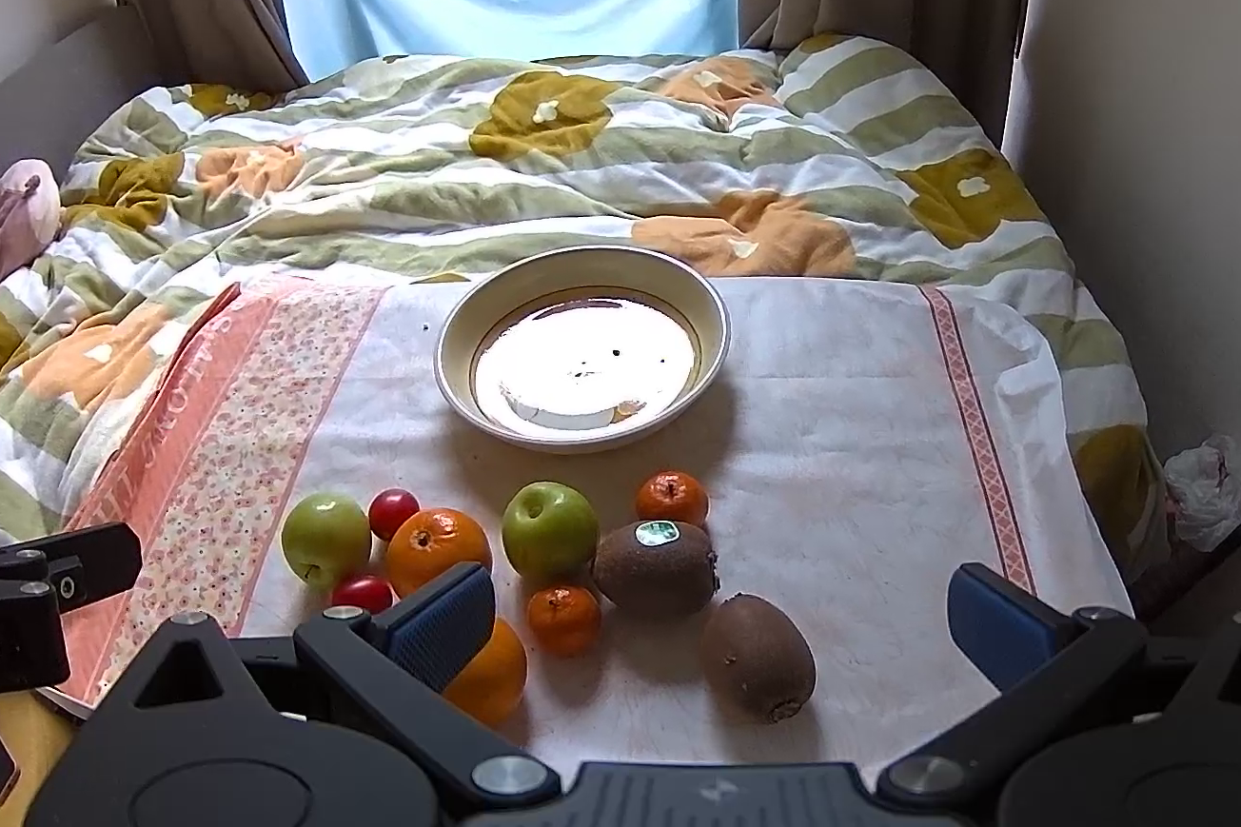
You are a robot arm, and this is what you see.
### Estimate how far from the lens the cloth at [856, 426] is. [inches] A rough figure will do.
18

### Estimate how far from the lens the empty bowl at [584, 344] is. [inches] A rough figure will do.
20

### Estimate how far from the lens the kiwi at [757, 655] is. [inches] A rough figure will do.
12

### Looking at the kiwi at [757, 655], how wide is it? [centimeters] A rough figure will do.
5

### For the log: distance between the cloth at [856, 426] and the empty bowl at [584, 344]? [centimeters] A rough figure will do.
20

